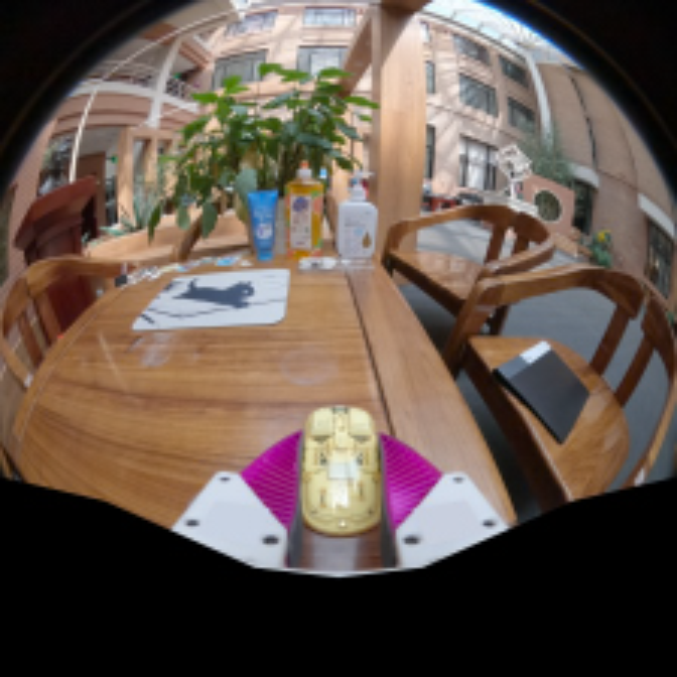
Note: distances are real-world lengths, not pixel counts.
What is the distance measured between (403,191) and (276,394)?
1612 mm

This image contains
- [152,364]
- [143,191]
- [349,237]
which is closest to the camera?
[152,364]

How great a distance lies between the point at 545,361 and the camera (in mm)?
529

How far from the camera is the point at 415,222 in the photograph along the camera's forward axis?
1.18 m

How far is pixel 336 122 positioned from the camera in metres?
0.70

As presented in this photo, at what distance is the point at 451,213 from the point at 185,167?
1340 millimetres

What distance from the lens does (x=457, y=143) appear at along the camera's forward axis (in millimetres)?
5235

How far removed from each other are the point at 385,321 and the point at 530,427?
1.197 feet

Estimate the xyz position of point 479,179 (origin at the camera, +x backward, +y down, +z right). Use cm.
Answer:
(-594.9, -468.2, 415.5)

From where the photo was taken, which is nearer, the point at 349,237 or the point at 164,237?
the point at 349,237

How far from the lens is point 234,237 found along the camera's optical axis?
164.3 centimetres

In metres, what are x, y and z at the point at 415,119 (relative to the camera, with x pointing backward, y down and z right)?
(-1.149, -1.353, 0.475)

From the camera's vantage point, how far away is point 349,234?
0.54 m

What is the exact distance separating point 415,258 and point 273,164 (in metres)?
0.75

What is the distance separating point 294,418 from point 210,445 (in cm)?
7.9

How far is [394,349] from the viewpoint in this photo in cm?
30.9

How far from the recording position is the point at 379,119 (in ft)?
3.83

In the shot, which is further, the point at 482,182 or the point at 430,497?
the point at 482,182

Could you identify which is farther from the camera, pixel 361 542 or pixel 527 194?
pixel 527 194

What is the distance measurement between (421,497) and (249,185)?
858 mm

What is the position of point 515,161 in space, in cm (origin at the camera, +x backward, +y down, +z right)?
(-382.4, -396.2, 397.0)

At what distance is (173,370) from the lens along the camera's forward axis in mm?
259

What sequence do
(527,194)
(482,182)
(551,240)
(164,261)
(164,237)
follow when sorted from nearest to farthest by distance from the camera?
(551,240), (164,261), (164,237), (527,194), (482,182)
